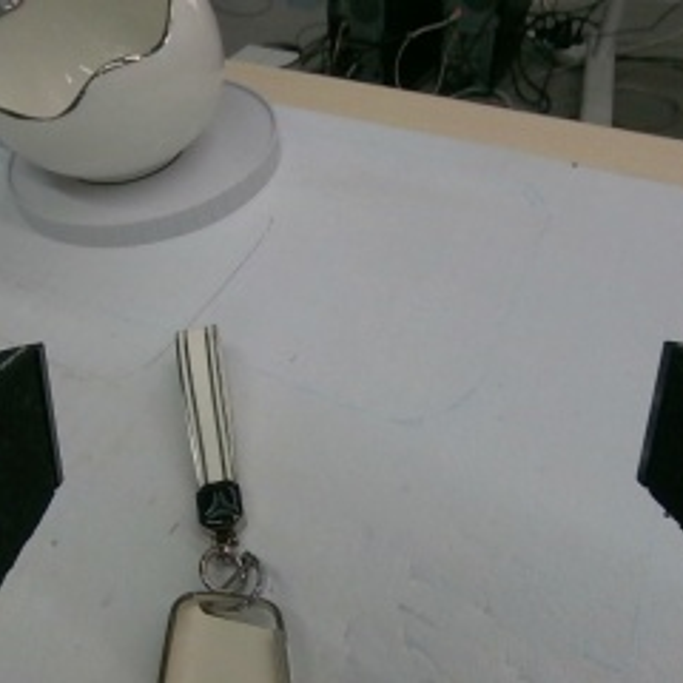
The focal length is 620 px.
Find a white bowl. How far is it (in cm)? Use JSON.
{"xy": [95, 78], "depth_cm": 28.1}
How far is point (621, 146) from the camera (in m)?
0.358
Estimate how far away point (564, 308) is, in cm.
27.5
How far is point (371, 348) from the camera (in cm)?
27.2
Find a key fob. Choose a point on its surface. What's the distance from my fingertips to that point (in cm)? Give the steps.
Where the fingertips would meet: pixel (331, 376), depth: about 11.2 cm
Key fob: pixel (226, 647), depth: about 18.3 cm
Forward = object depth - fingertip depth = 18.3 - 11.2 = 7.1 cm
Right of the fingertips: about -2.5 cm
Down from the fingertips: about 8.5 cm
Straight-line distance = sqrt(forward^2 + right^2 + down^2) = sqrt(7.1^2 + (-2.5)^2 + 8.5^2) = 11.4 cm
